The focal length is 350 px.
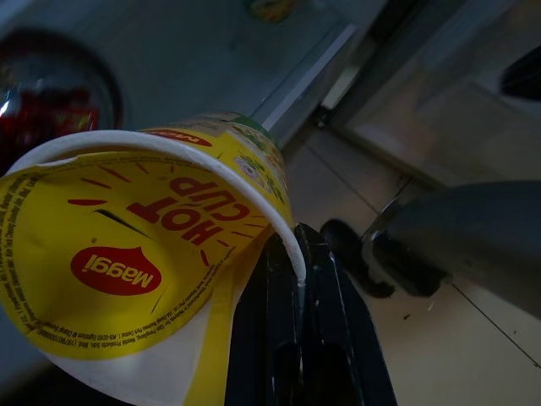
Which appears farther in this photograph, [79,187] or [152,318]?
[152,318]

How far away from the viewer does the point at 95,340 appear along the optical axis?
11.2cm

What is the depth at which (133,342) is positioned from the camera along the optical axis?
11.9cm

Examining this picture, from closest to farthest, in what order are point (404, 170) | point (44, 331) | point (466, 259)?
point (44, 331) → point (466, 259) → point (404, 170)

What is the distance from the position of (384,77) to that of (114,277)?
527mm

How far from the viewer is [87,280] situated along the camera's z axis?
0.11 m

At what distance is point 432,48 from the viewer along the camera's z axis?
45.2 cm

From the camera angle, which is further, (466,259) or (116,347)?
(466,259)

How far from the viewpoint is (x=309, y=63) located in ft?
1.68

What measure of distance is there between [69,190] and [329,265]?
0.07 metres

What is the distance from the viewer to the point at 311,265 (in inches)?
3.10

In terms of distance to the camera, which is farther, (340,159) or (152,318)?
(340,159)

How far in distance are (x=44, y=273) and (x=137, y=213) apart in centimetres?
3.0

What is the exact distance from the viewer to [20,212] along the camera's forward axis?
82 mm

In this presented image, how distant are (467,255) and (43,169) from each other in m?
0.30

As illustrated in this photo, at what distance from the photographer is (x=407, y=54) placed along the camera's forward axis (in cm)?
47.9

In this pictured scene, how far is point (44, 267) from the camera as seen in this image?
9.5cm

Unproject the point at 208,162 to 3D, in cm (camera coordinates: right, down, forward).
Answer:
(-1.3, -0.8, 6.6)

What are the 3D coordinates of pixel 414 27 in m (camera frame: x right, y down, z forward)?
(0.186, -0.231, 0.452)

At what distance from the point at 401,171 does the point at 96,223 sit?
0.75 meters

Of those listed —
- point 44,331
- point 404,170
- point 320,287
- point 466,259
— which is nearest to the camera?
point 320,287

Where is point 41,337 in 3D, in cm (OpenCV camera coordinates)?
(-6.7, 3.9, 10.0)

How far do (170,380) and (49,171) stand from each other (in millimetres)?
80
